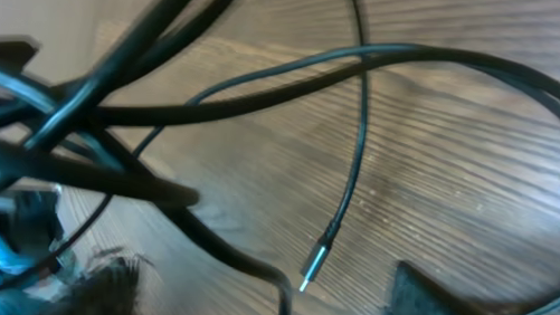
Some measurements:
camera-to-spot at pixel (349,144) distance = 258mm
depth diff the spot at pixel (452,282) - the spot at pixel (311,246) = -71mm
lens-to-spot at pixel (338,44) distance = 274mm
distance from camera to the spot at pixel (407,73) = 232mm
